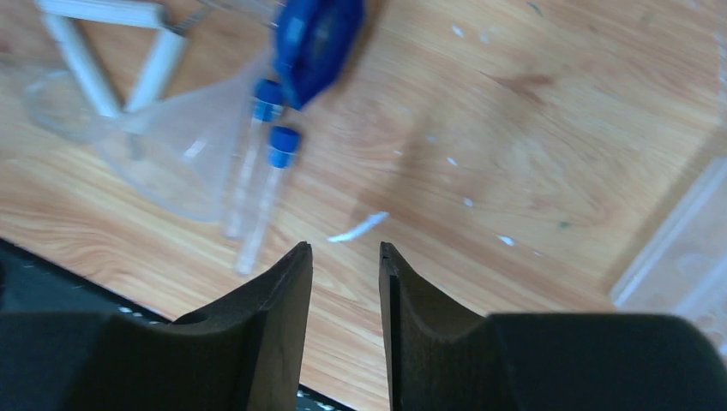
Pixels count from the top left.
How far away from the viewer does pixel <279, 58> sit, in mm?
118mm or so.
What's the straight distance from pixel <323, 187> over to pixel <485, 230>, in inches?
Roughly 3.2in.
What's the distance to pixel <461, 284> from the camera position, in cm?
Depth: 18.6cm.
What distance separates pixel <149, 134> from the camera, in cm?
Roughly 19.1cm from the viewpoint.
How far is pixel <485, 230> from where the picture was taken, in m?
I'd say 0.175m.
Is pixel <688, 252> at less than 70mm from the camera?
no
